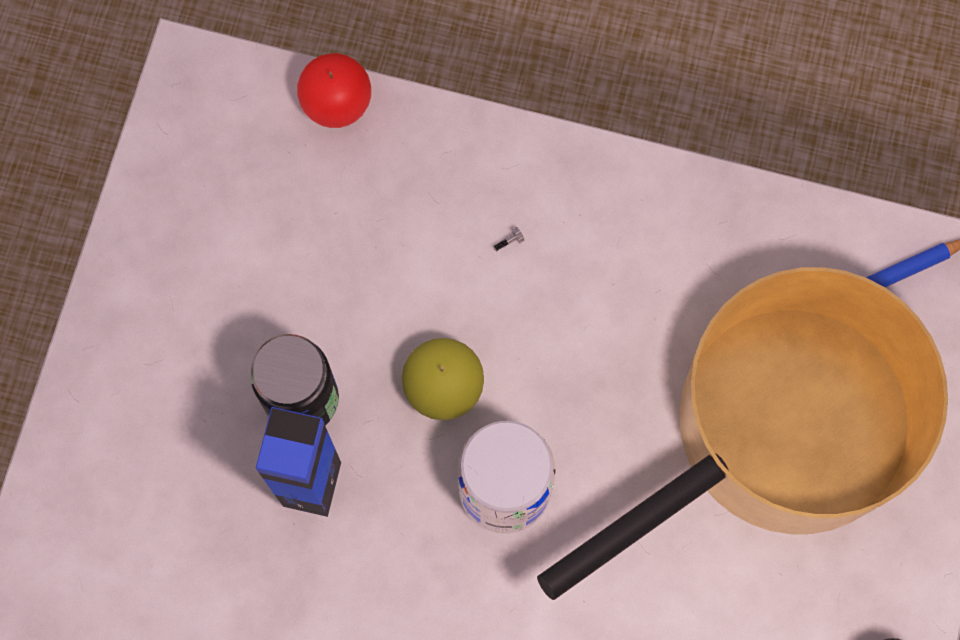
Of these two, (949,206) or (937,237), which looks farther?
(949,206)

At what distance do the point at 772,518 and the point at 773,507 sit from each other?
0.05m

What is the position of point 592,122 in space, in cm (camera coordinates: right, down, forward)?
(15.2, -26.7, 242.9)

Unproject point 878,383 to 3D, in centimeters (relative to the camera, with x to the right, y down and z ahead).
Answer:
(33.6, 5.3, 151.5)

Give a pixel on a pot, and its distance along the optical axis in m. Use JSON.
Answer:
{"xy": [794, 413], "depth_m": 1.508}

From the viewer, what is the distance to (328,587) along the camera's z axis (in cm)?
147.7

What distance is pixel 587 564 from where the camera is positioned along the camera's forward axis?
134.3 centimetres

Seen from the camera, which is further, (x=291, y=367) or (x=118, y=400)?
(x=118, y=400)

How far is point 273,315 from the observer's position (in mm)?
1535

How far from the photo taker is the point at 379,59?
8.047 feet

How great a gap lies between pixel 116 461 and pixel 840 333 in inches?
24.37

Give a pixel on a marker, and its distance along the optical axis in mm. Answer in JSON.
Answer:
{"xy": [915, 264], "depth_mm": 1530}

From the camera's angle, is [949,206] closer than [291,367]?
No

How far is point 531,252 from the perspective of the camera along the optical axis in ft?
5.08

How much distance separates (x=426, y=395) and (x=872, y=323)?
0.37 meters

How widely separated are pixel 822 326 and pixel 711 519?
7.54 inches

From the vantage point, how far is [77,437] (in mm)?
1508

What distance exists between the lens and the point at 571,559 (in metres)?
1.34

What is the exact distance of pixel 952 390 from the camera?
1517 mm
